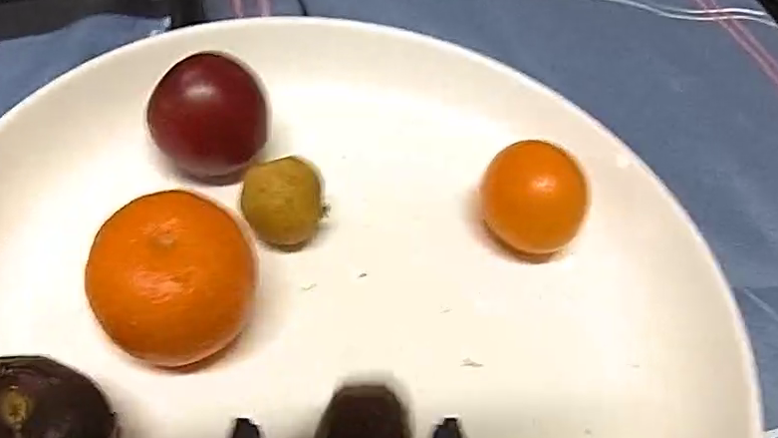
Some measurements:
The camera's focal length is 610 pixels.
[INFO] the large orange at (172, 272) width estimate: 4.3 cm
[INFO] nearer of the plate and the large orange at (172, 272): the large orange
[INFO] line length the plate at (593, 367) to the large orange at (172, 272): 13.3 cm
